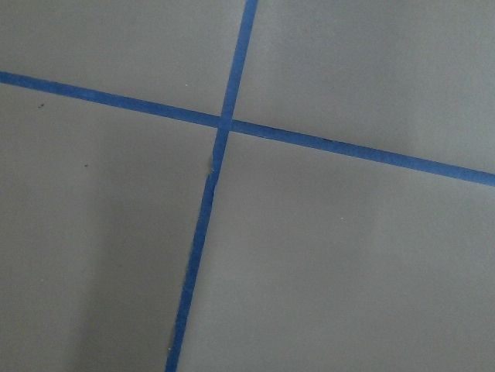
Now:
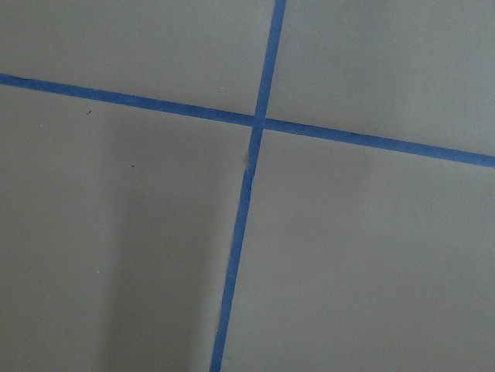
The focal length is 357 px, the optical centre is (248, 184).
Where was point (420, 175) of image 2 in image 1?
[395, 188]
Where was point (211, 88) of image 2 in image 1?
[175, 85]
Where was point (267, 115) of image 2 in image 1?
[233, 116]
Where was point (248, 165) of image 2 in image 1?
[211, 169]
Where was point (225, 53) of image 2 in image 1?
[191, 47]
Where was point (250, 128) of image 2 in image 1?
[215, 129]
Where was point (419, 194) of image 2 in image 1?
[394, 209]
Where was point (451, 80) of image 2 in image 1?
[431, 88]
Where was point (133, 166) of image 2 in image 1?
[86, 165]
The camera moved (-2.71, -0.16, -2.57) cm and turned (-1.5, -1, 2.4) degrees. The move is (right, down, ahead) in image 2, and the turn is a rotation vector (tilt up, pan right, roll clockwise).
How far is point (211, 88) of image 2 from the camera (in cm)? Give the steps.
In image 1: (175, 85)
Lens distortion: small
Without the rotation = (175, 85) rotated by (1.5, 1, -2.4) degrees = (177, 78)
Parallax in x = 177 - 211 = -34 px
Pixels from centre = 177 - 248 = -71 px
Depth = (focal length * move right - pixels from centre * move ahead) / parallax = (357 * (-2.71) - (-71) * (-2.57)) / (-34) = (-967.47 - 182.47) / (-34) = -1149.94 / (-34) = 33.8 cm
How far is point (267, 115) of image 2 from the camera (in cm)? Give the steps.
In image 1: (233, 116)
Lens distortion: small
Without the rotation = (233, 116) rotated by (1.5, 1, -2.4) degrees = (236, 107)
Parallax in x = 236 - 267 = -31 px
Pixels from centre = 236 - 248 = -12 px
Depth = (focal length * move right - pixels from centre * move ahead) / parallax = (357 * (-2.71) - (-12) * (-2.57)) / (-31) = (-967.47 - 30.84) / (-31) = -998.31 / (-31) = 32.2 cm
